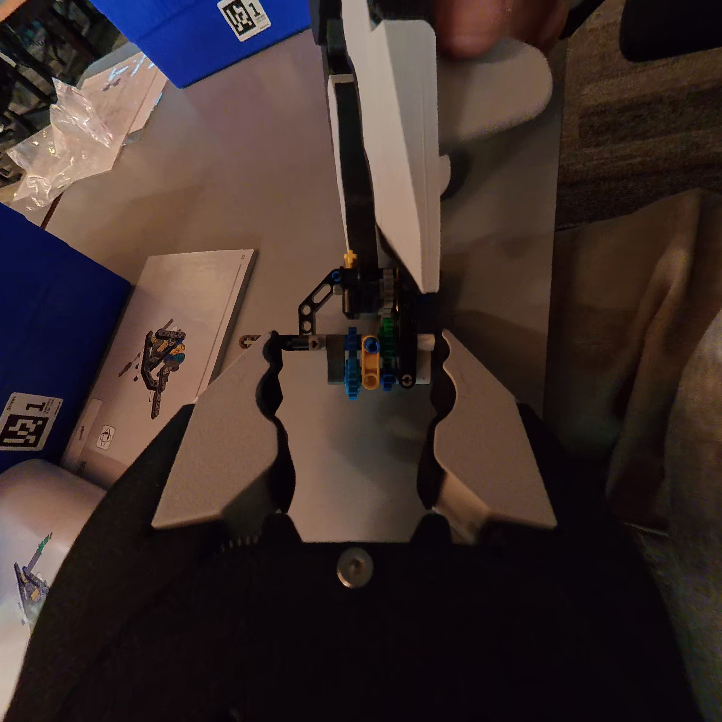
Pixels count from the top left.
**Question:** Quick check: how far is the lego assembly at pixel [367, 343] from the surface at [439, 383] in inches?
**Answer:** 1.4

**Question:** Less than 9 in from the camera: is that where the lego assembly at pixel [367, 343] is? Yes or no?
**Answer:** Yes

**Question:** Which one is less deep in the scene, the surface at [319, 508] or the surface at [439, 383]?
**Answer:** surface at [439, 383]

